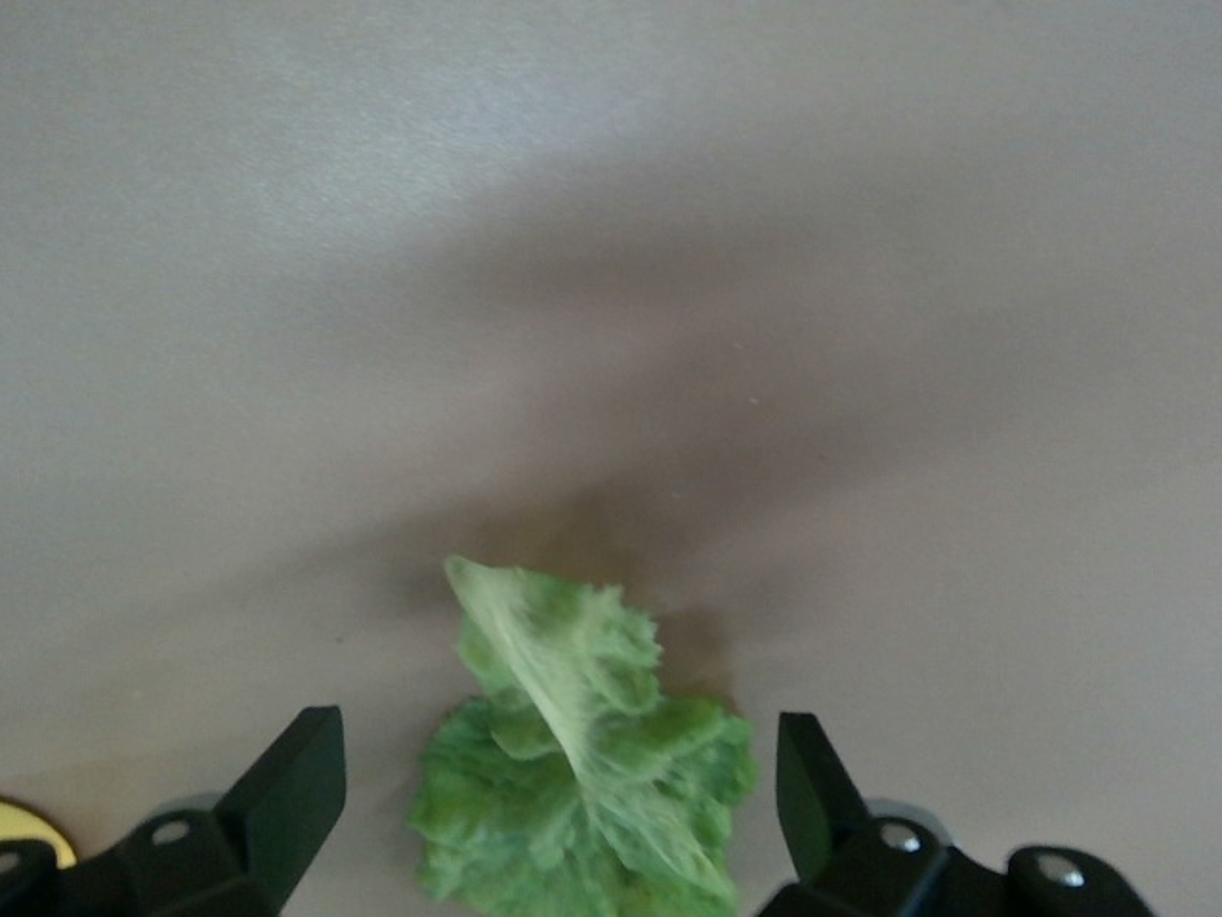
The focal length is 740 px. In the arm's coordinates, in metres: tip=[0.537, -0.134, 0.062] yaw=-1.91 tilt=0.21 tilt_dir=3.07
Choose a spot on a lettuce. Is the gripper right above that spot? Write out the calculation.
Lettuce: pixel (579, 793)
Going straight down, the gripper lands at: (565, 628)
Offset right in the image ≈ 0.003 m
Offset up in the image ≈ -0.068 m
Image right, in the arm's axes = (cos(yaw), sin(yaw)) = (cos(-1.91), sin(-1.91)) = (-0.333, -0.943)
Image up, in the arm's axes = (-sin(yaw), cos(yaw)) = (0.943, -0.333)
Move = offset right * image right + offset up * image up = 0.003 * (-0.333, -0.943) + (-0.068) * (0.943, -0.333) = (-0.065, 0.020) m
Goal = tip + move = (0.537, -0.134) + (-0.065, 0.020) = (0.472, -0.114) m
Distance to move = sqrt((-0.065)^2 + 0.020^2) = 0.068 m
Lined up (within 0.02 m)? 0.068 >= 0.02, so no
